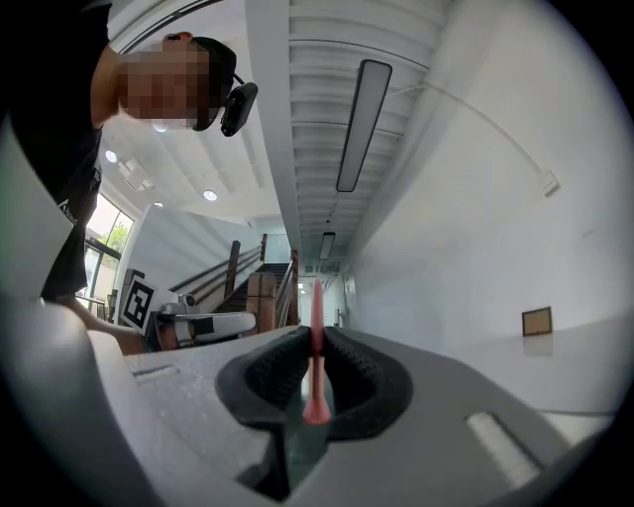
The camera is separated from the surface at (x=200, y=271) by 2.21 metres.
Measured from the camera, the surface at (x=332, y=275) is 4.99 metres away.
The depth of the surface at (x=201, y=244) is 2.28 metres.
Between the surface at (x=228, y=249) and the surface at (x=197, y=283), the object deeper in the scene is the surface at (x=228, y=249).
The distance from the camera to the surface at (x=441, y=146) comes out to 0.84 metres.
